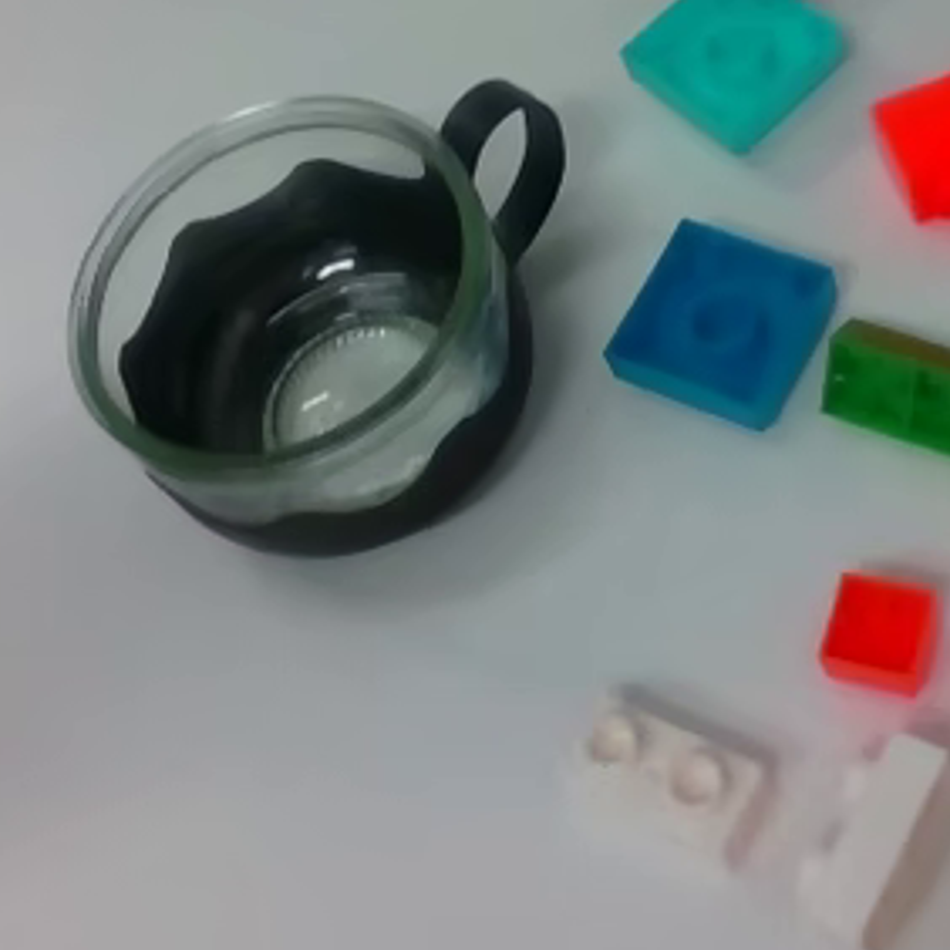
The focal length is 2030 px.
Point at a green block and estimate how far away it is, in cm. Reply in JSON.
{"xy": [928, 395], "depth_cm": 35.1}
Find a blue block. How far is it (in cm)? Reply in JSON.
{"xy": [725, 321], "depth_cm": 36.7}
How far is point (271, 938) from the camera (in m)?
0.34
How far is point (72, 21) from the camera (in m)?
0.46
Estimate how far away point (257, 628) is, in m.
0.37
